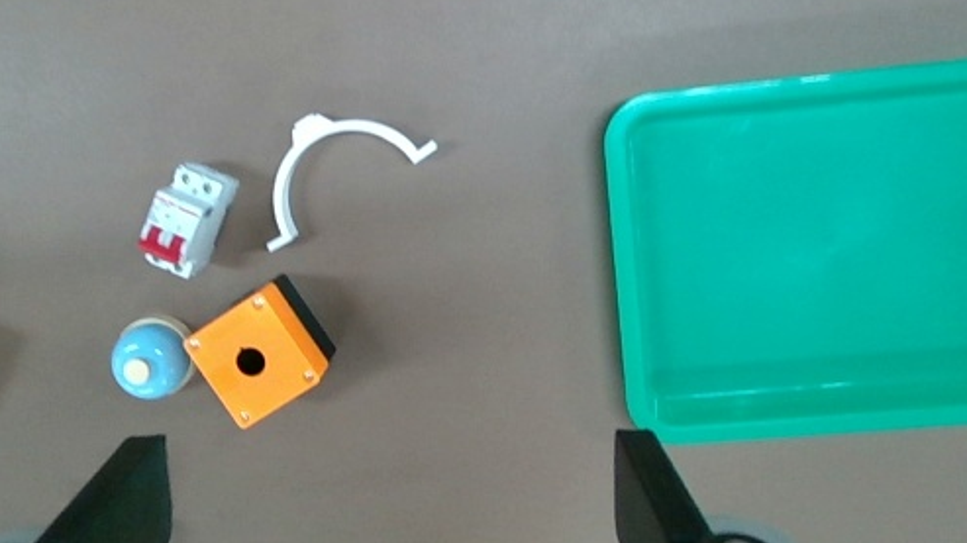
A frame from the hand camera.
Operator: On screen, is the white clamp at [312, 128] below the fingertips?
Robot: no
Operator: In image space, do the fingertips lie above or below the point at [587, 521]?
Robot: above
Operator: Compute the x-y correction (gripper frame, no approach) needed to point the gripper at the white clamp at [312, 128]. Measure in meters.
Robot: 0.083 meters left, then 0.043 meters up
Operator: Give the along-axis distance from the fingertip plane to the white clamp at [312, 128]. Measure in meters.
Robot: ~0.419 meters
